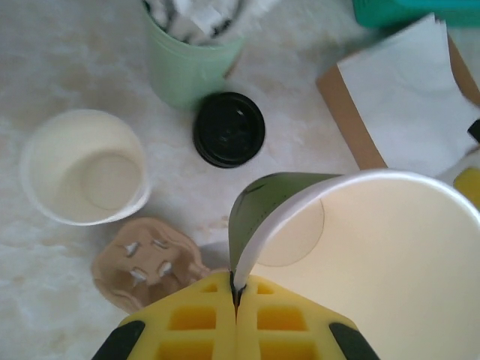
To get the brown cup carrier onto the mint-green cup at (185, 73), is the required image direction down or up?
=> up
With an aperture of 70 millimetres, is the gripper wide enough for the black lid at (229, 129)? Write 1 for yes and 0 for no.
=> 0
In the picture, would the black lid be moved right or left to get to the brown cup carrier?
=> left
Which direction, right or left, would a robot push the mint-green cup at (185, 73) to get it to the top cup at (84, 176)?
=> left
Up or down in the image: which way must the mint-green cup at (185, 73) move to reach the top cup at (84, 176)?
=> down
